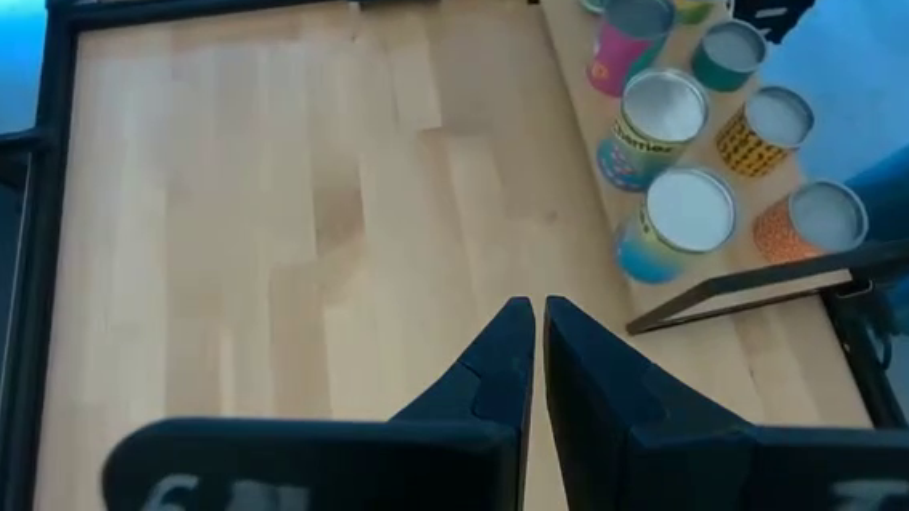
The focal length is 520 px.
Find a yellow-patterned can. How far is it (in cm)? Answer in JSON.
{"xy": [763, 133], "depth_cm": 44.4}
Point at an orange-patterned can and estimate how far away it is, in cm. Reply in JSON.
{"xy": [813, 225], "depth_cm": 41.4}
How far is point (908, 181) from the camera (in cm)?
88.7
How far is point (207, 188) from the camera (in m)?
0.519
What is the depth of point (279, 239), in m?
0.503
